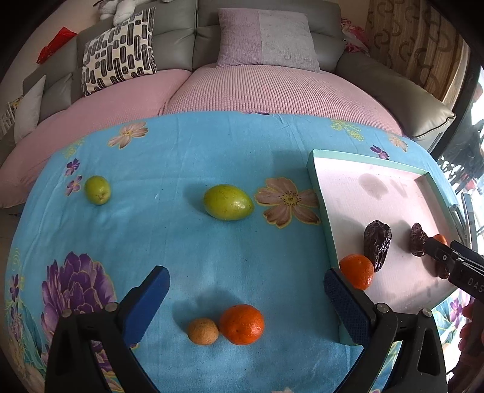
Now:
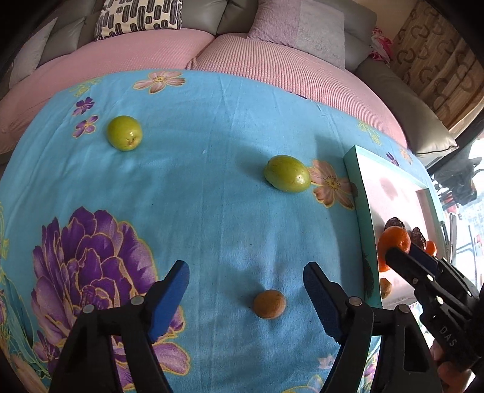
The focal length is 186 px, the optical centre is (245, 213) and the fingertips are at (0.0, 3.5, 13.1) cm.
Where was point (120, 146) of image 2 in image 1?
[95, 201]
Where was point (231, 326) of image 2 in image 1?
[173, 349]
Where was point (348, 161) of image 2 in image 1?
[310, 170]
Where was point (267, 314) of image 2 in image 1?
[202, 342]
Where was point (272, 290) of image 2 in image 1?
[209, 318]
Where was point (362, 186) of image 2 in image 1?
[321, 196]
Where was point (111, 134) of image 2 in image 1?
[87, 193]
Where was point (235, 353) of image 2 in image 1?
[179, 373]
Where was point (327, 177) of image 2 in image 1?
[283, 194]
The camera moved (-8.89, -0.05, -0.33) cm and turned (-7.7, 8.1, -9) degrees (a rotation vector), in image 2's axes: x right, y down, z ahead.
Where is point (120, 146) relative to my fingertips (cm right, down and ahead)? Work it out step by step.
Match in image 1: (95, 201)
Lens distortion: too large to triangulate
Depth: about 15.9 cm
Right of the camera: about -13.6 cm
Down from the camera: about -7.3 cm
Offset = (right, down, depth) - fingertips = (-13.6, -7.3, 15.9) - (0.0, 3.5, 13.1) = (-13.6, -10.8, 2.8) cm
Is that point where the fingertips would close? no
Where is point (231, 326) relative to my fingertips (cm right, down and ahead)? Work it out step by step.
Match in image 1: (173, 349)
Lens distortion: too large to triangulate
Depth: about 13.2 cm
Right of the camera: about -1.1 cm
Down from the camera: about 9.3 cm
Offset = (right, down, depth) - fingertips = (-1.1, 9.3, 13.2) - (0.0, 3.5, 13.1) = (-1.1, 5.8, 0.1) cm
Is that point where the fingertips would close? no
